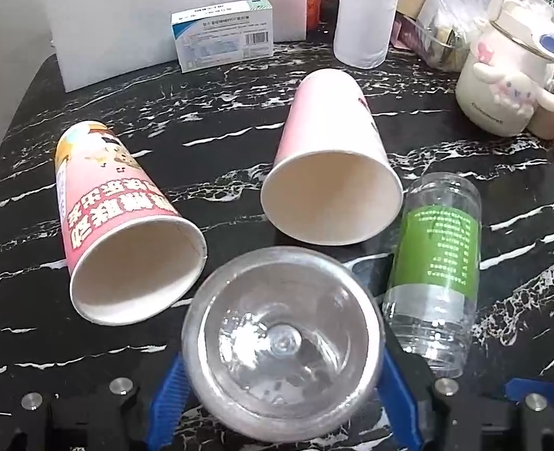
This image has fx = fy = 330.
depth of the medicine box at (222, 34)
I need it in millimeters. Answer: Maybe 339 mm.
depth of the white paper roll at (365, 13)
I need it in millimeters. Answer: Maybe 308 mm.
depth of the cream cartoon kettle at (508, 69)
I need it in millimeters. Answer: Maybe 226 mm.
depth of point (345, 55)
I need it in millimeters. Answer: Maybe 367 mm.
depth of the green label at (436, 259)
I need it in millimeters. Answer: Maybe 167 mm.
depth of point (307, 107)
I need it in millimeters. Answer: Maybe 222 mm.
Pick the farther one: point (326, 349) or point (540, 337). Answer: Point (540, 337) is further.
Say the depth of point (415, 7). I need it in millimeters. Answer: 356 mm from the camera.
